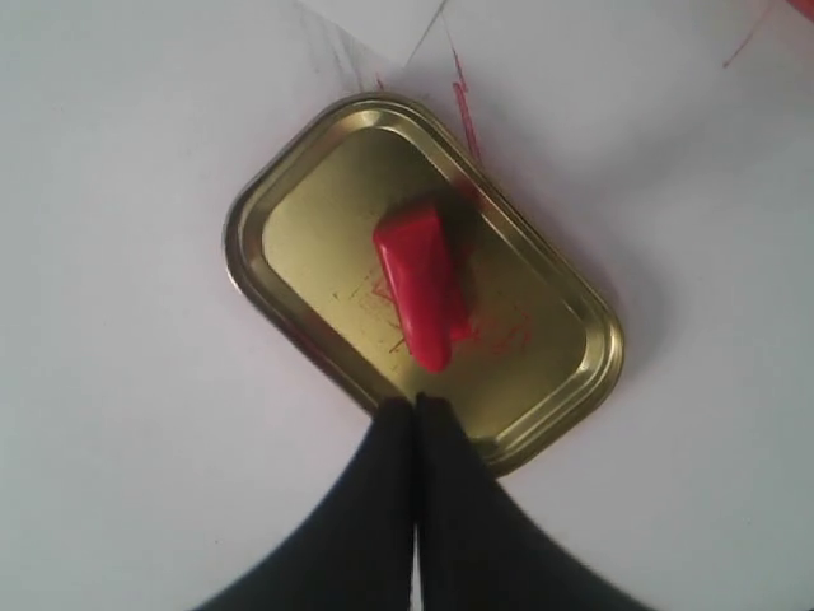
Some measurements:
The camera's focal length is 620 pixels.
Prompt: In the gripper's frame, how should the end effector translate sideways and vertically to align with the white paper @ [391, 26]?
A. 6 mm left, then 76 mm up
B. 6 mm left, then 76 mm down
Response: A

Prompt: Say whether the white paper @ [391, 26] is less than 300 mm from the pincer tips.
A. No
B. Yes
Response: B

